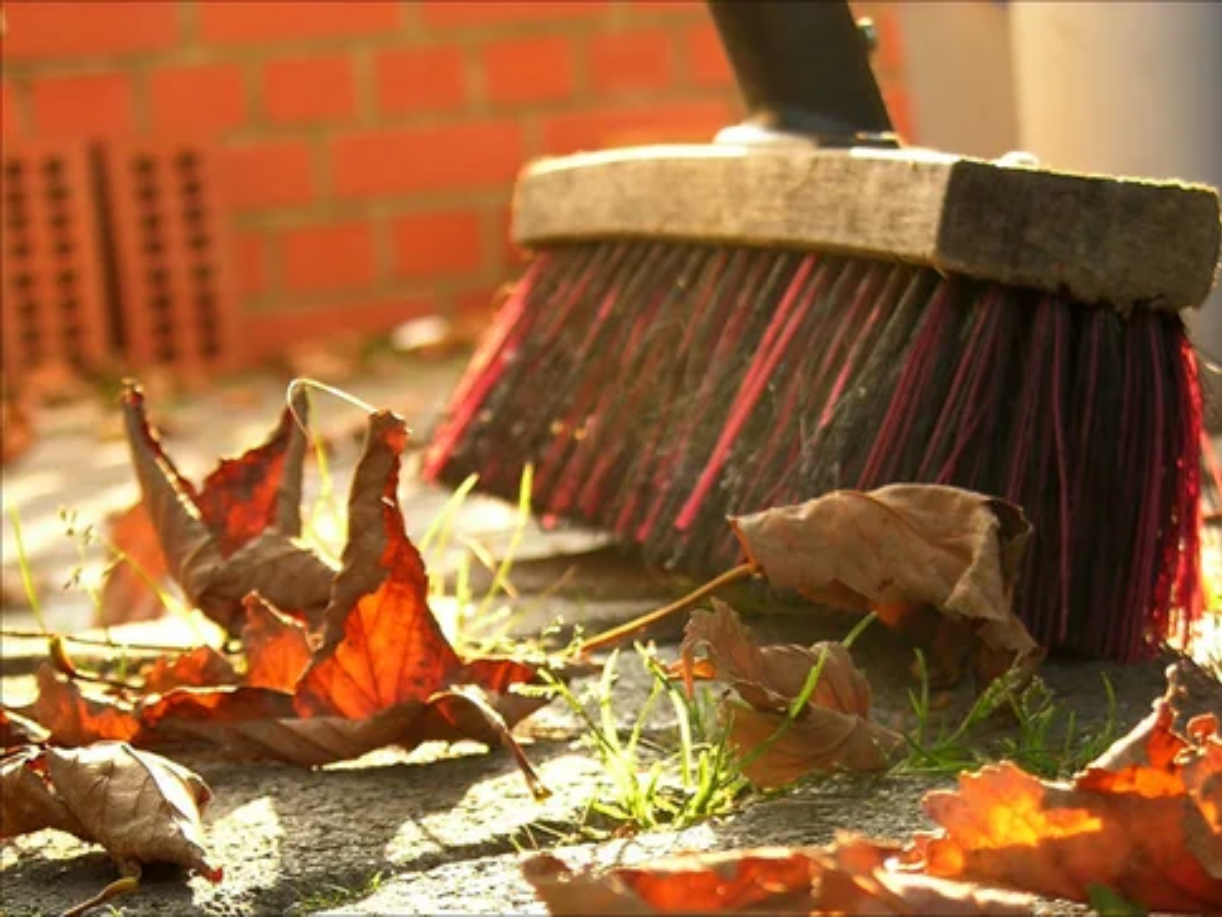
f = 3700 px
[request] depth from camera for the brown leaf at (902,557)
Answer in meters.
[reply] In camera coordinates, the brown leaf at (902,557) has a depth of 1.033 m.
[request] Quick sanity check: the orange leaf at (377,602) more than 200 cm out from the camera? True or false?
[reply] false
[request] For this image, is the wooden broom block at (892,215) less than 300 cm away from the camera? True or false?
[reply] true
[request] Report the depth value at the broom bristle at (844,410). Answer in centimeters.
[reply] The distance between the lens and the broom bristle at (844,410) is 111.7 cm.
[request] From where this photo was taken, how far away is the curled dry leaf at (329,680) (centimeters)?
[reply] The curled dry leaf at (329,680) appears at a camera distance of 100.5 cm.
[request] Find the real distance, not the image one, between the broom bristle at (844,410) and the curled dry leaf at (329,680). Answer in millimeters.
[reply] The distance from the broom bristle at (844,410) to the curled dry leaf at (329,680) is 196 mm.
